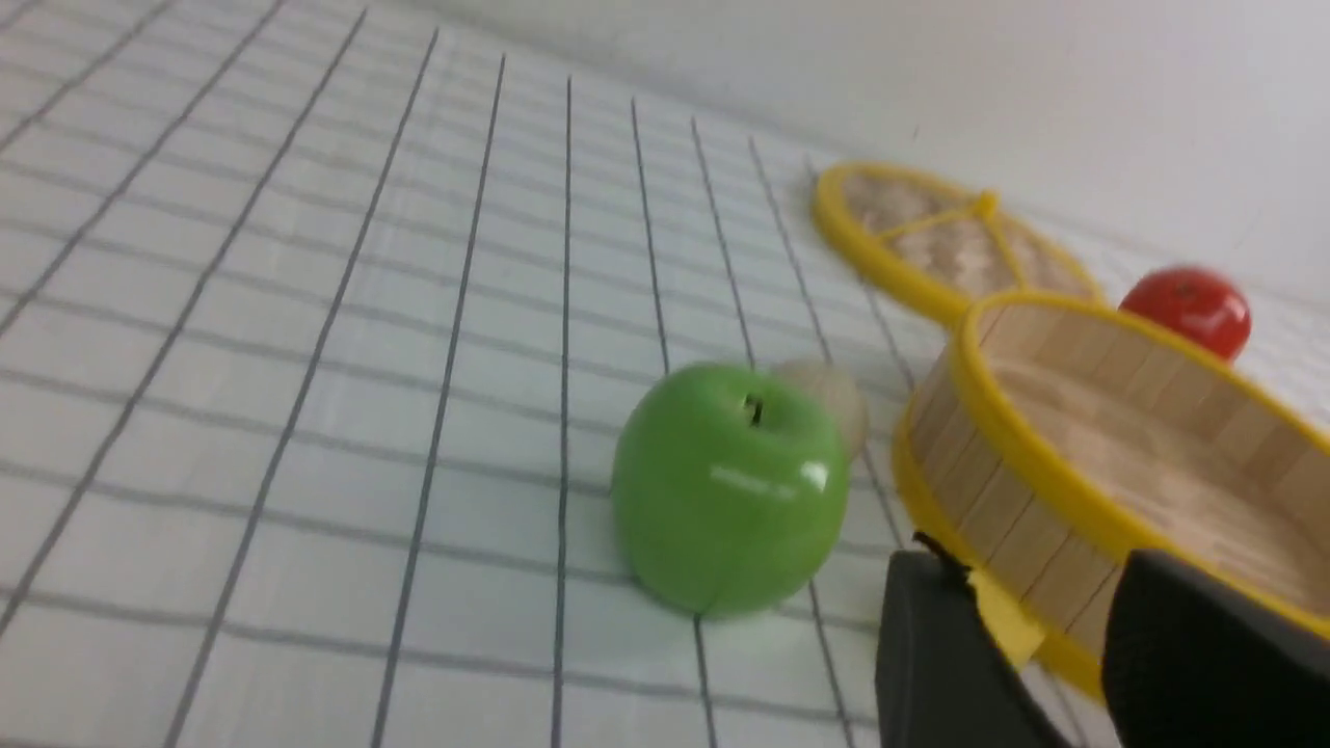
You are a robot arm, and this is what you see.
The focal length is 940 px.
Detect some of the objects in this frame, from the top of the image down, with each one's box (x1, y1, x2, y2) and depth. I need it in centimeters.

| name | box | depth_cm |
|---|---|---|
| yellow-rimmed round basket | [813, 163, 1100, 326] | 62.3 |
| red tomato | [1119, 266, 1252, 362] | 58.3 |
| yellow-rimmed round basket | [893, 293, 1330, 699] | 45.2 |
| green apple | [611, 364, 849, 616] | 28.2 |

